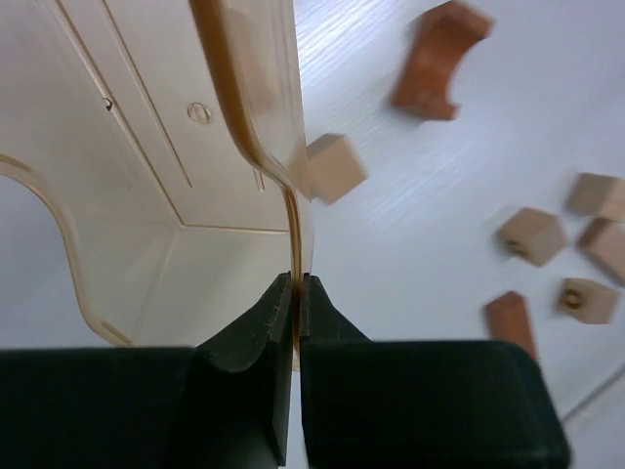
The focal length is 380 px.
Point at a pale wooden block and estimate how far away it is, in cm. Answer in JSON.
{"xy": [532, 234], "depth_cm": 28.1}
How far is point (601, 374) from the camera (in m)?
0.392
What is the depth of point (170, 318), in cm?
20.3
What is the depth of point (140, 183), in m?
0.189
